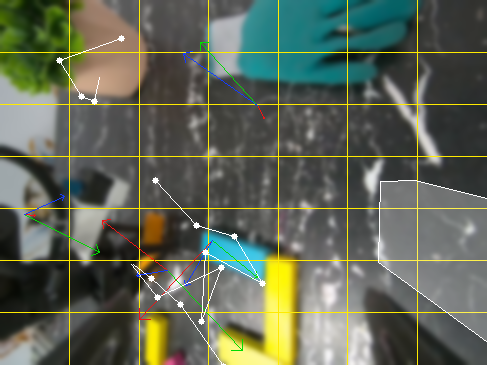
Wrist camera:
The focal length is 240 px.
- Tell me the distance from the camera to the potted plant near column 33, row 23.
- 25.9 cm or so.
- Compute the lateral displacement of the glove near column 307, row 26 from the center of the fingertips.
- Something like 5.1 cm right.
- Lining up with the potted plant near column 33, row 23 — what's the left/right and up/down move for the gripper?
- 24.2 cm left and 10.4 cm up to line up with the potted plant near column 33, row 23.
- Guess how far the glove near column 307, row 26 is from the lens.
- Its depth is about 22.6 cm.
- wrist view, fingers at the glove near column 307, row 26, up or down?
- It has to go up to point at the glove near column 307, row 26.
